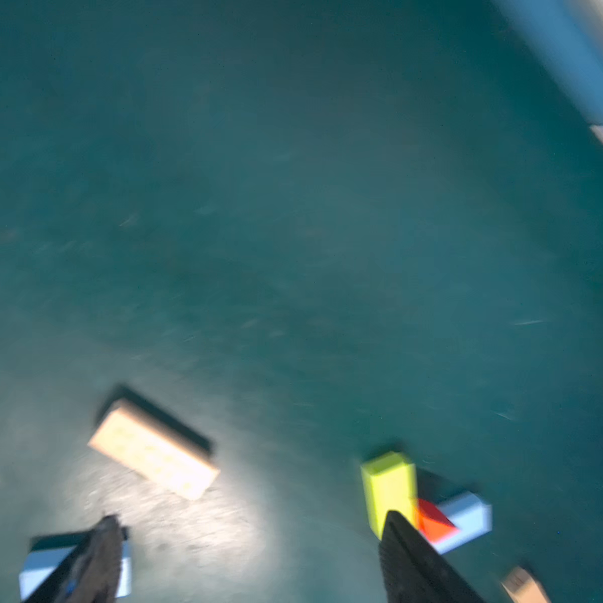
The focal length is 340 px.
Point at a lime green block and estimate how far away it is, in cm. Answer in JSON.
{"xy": [389, 472], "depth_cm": 25.7}
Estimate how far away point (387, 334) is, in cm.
24.6
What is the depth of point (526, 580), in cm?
34.6
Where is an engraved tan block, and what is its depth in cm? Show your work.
Pixel: (131, 436)
Edge pixels: (103, 420), (207, 487)
Apparent span = sqrt((207 - 103)**2 + (487 - 420)**2) = 124 px
True span ~ 7.9 cm
Depth = focal length * true span / apparent span = 340 * 7.9 / 124 = 21.7 cm
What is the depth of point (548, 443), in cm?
31.6
